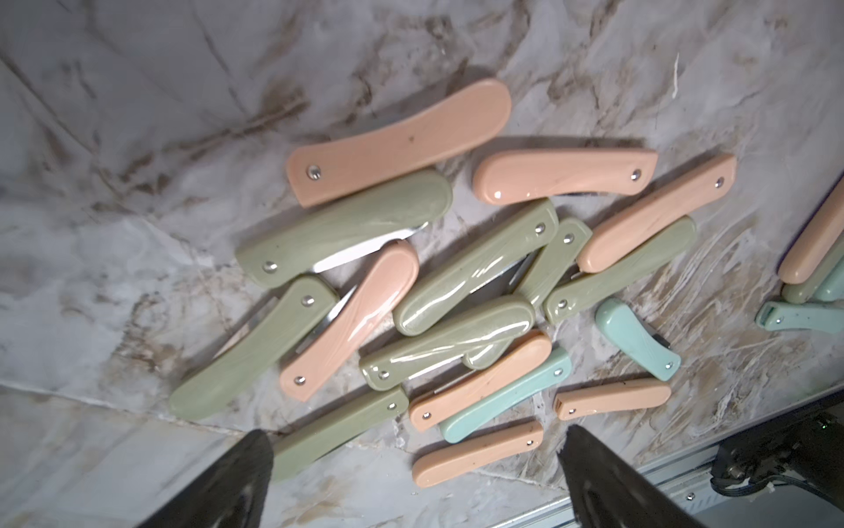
The sage green knife seen at (373, 408), left or right of the fingertips, and how much? Use cm. Answer in JSON. Positive means right.

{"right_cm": -2.5}

What's the sideways correction so the jaws line up with the mint teal knife seen at (458, 426)? Use cm. Answer in JSON. Positive means right.

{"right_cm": 2.7}

is the sage-green fruit knife seen at (388, 211) on the gripper's right side
Answer in JSON.

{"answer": false}

distance from camera to the mint teal knife seen at (458, 426)? Use cm. Answer in JSON.

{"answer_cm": 19.3}

Tell me whether the jaws would still fall short of the sage green knife seen at (373, 408) once pushed 14 cm along their axis. Answer in JSON.

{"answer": false}

Is the sage-green fruit knife seen at (388, 211) still farther away than 3.2 cm along the line the tool tip is pointing? Answer in JSON.

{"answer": true}

